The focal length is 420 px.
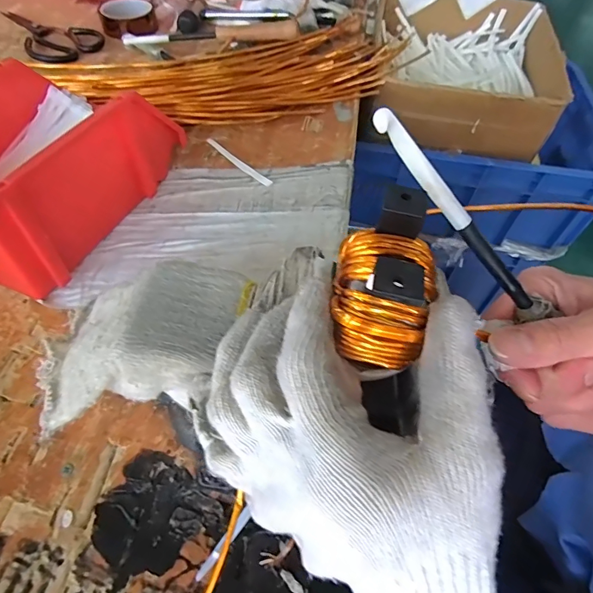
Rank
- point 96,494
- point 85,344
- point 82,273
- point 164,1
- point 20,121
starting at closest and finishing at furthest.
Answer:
point 85,344 < point 96,494 < point 82,273 < point 20,121 < point 164,1

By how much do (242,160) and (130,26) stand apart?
0.421m

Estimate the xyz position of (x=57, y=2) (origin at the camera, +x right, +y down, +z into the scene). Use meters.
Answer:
(-0.463, -0.570, 0.816)

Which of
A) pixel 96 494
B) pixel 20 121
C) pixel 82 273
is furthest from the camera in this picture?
pixel 20 121

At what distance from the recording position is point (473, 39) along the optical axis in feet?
3.013

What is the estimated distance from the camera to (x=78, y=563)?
268 millimetres

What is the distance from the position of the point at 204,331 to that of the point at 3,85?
0.384m

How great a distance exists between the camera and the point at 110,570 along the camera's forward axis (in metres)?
0.266

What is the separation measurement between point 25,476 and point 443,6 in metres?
1.096

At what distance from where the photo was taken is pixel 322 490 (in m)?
0.155

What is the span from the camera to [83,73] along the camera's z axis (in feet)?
1.946

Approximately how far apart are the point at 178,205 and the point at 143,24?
19.23 inches

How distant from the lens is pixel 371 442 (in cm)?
16.1

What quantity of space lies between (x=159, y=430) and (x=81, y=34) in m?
0.732

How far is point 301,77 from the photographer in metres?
0.633

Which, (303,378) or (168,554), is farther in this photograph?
(168,554)

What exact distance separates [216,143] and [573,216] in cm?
68.9

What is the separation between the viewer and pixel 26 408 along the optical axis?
0.327 metres

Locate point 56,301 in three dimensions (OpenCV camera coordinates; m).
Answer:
(-0.222, 0.005, 0.387)

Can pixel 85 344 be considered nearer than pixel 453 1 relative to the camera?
Yes

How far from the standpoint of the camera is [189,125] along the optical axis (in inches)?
21.79

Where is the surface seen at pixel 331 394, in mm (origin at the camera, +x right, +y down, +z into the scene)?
(14, 39, 167)

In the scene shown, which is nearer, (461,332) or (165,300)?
(461,332)
